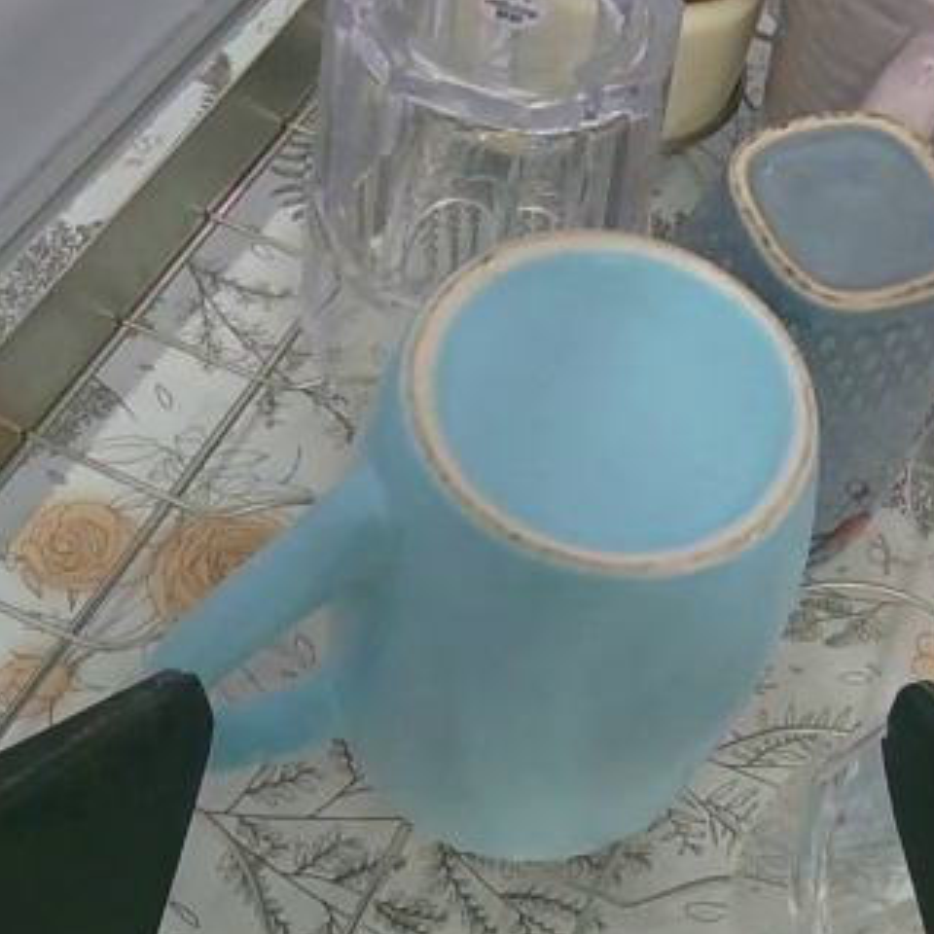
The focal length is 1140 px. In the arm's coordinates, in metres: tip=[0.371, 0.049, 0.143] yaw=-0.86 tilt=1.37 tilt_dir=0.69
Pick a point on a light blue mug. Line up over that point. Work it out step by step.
Light blue mug: pixel (558, 538)
Where the gripper would land: (505, 797)
Error right in the image ≈ 0.002 m
Error up in the image ≈ 0.017 m
Image right, in the arm's axes = (cos(yaw), sin(yaw)) = (cos(-0.86), sin(-0.86)) = (0.652, -0.758)
Image up, in the arm's axes = (-sin(yaw), cos(yaw)) = (0.758, 0.652)
Move = error right × image right + error up × image up = 0.002 × (0.652, -0.758) + 0.017 × (0.758, 0.652) = (0.014, 0.010) m
Goal = tip + move = (0.371, 0.049) + (0.014, 0.010) = (0.385, 0.059) m
Length of the move = √(0.014² + 0.010²) = 0.017 m
Lined up already (within 0.02 m)? 0.017 < 0.02, so yes
